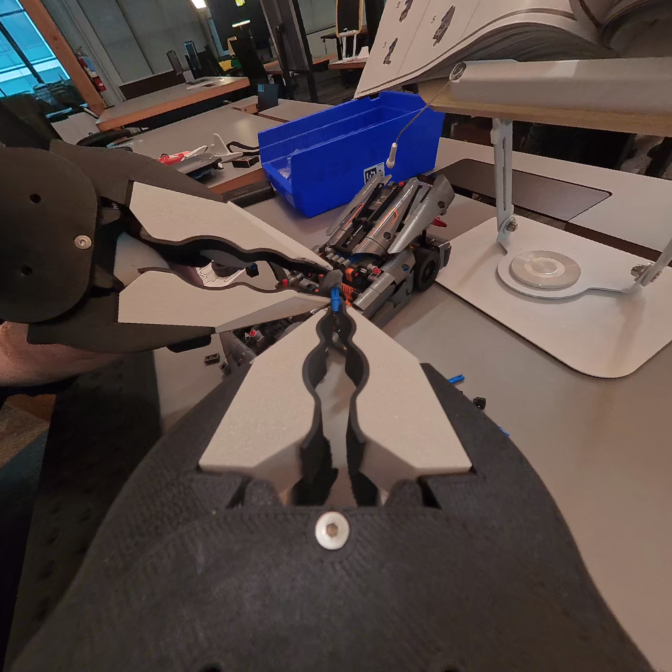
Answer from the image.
**Question:** Is pixel (20, 354) more distant from the camera than 100 mm?
**Answer:** yes

**Question:** Which is further off, pixel (307, 141) or pixel (86, 98)?
**Answer:** pixel (86, 98)

**Question:** I need to know if pixel (236, 72) is closer than 3000 mm to the camera.
**Answer:** no

**Question:** In three-dimensional space, how far apart are pixel (236, 72) and pixel (20, 354) (mm)?
**Answer:** 5762 mm

**Question:** How much farther than pixel (598, 293) is pixel (460, 211) from the camera (mm)?
**Answer:** 148 mm

**Question:** distance from camera to pixel (52, 62) (mm)?
**Answer:** 4124 mm

